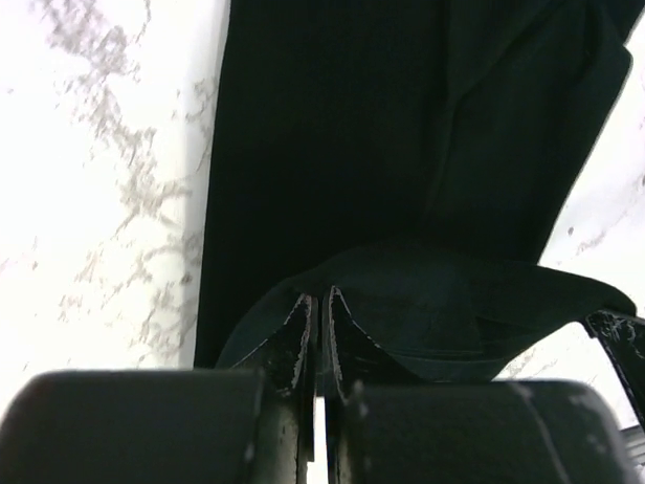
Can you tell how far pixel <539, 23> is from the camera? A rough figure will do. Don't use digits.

twenty-three centimetres

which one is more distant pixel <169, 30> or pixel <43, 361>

pixel <43, 361>

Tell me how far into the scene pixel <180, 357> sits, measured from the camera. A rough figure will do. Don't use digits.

twenty-five centimetres

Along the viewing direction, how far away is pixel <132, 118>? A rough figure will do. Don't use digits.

nineteen centimetres

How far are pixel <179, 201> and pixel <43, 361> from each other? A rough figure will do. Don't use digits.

twelve centimetres

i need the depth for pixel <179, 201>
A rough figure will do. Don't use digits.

twenty-one centimetres

